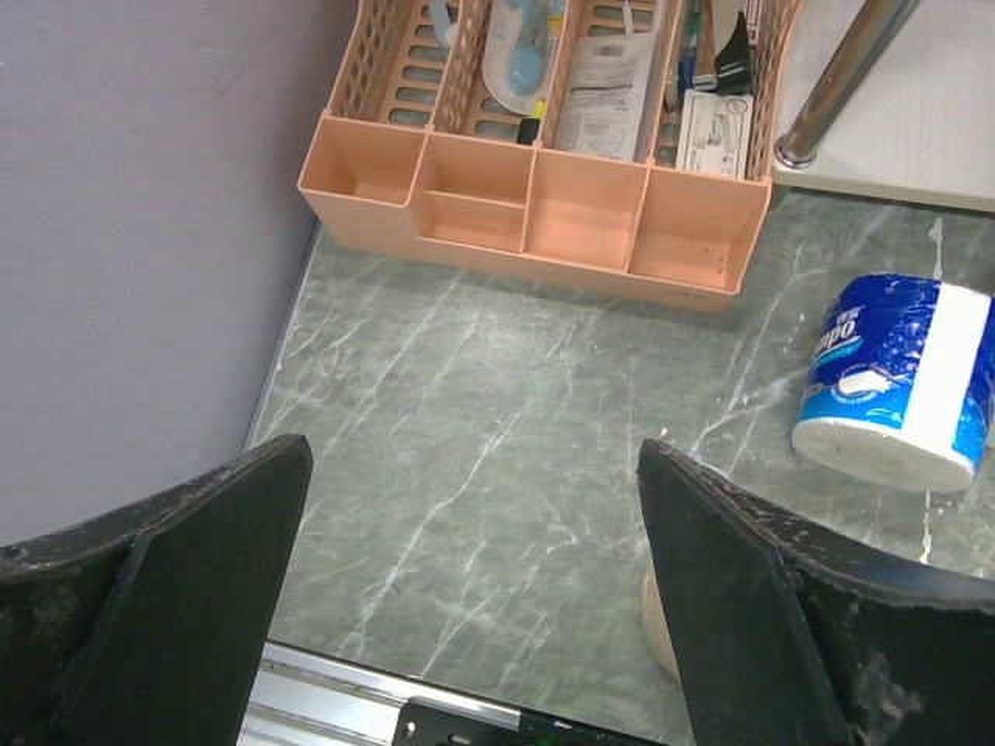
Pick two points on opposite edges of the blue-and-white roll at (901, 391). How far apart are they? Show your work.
Actual size ≈ 14.0 cm
Opposite edges: (876, 482), (933, 278)
Apparent size = √((933 − 876)² + (482 − 278)²) = 212 px
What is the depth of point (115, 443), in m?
0.364
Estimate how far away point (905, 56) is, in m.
0.456
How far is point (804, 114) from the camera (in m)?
0.403
